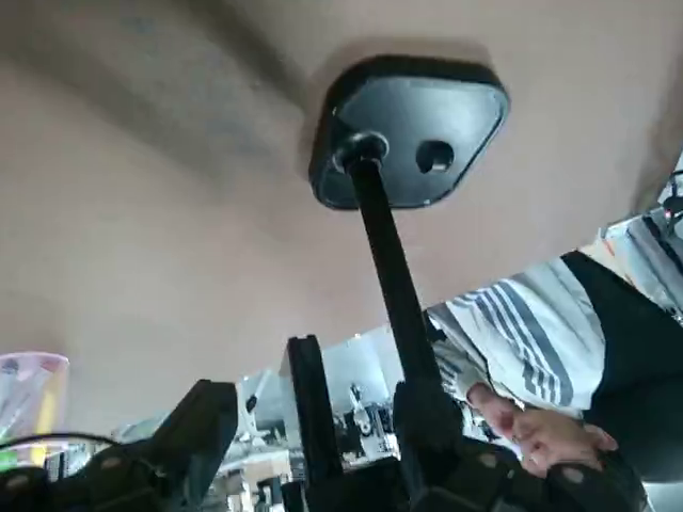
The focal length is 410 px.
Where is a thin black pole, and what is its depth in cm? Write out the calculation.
Location: (401, 303)
Opposite edges: (377, 273), (406, 265)
Apparent size = √((406 − 377)² + (273 − 265)²) = 30 px
Physical size ≈ 1.7 cm
Distance from the camera = focal length × physical size / apparent size = 410 × 1.7 / 30 = 23.2 cm
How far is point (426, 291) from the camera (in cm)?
58.4
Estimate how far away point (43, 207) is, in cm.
26.5
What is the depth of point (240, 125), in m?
0.249
